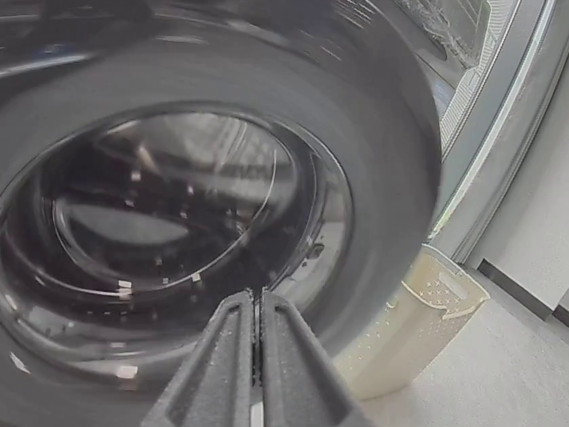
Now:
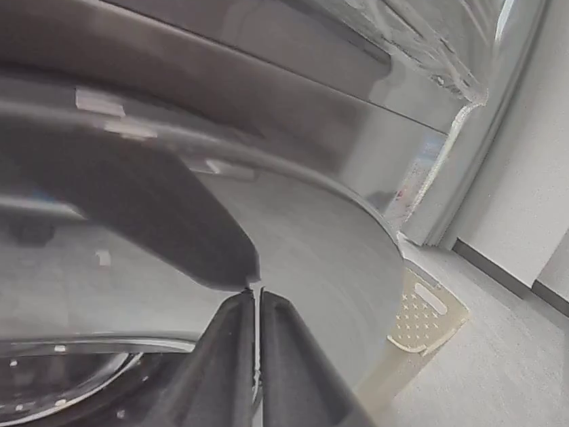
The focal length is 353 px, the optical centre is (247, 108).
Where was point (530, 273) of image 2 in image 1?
[553, 297]
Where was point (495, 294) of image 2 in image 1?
[518, 315]
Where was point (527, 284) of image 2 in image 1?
[550, 306]
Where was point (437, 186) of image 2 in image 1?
[466, 204]
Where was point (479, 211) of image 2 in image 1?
[507, 233]
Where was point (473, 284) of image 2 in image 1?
[496, 302]
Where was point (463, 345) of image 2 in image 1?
[482, 351]
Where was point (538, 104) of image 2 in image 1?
[566, 130]
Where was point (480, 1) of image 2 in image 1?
out of view
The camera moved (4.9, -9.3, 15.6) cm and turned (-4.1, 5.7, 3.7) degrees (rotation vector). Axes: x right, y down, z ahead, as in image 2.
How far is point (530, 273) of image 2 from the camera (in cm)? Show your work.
Same point in image 1: (553, 297)
Lens distortion: too large to triangulate
Depth by eye ≈ 168.1 cm
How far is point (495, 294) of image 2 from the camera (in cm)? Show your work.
Same point in image 1: (518, 315)
Lens distortion: too large to triangulate
Depth by eye ≈ 163.2 cm
